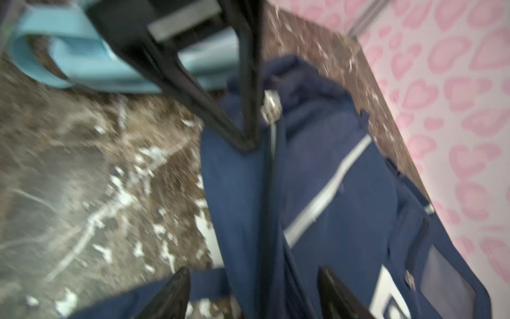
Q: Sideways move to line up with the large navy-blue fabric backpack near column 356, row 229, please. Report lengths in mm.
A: 112 mm to the right
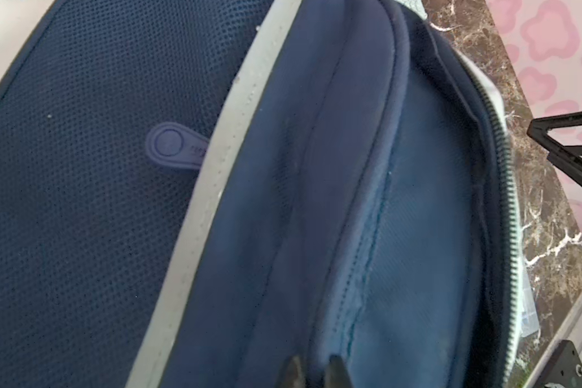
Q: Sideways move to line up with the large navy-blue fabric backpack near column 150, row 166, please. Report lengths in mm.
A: 56 mm to the left
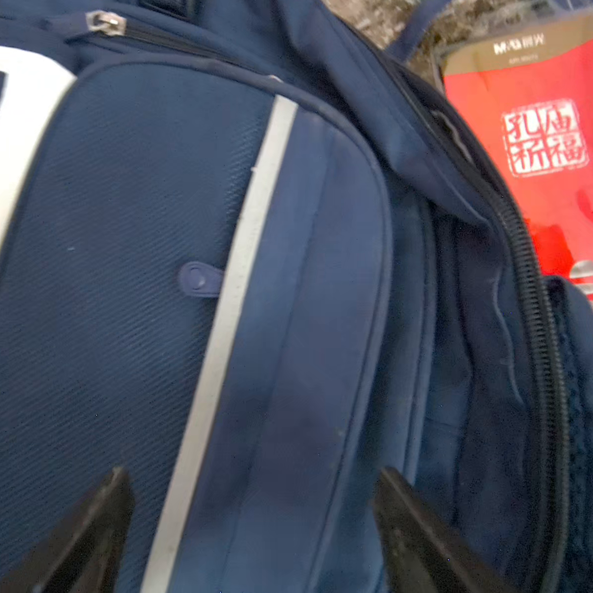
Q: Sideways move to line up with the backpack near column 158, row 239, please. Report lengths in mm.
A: 36 mm to the left
